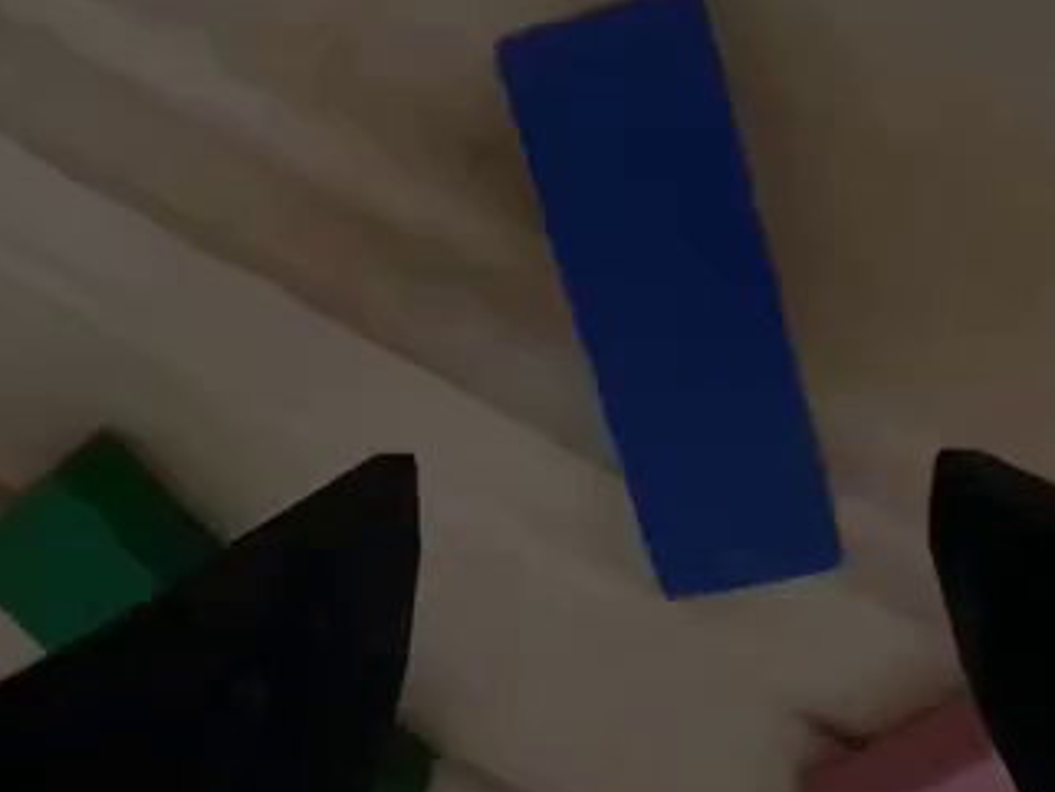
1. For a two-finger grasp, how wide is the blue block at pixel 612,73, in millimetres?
23 mm
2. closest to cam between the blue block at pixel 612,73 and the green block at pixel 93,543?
The blue block
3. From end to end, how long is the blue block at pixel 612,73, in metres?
0.072 m
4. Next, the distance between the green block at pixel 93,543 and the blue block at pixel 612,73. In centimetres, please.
9.3 cm
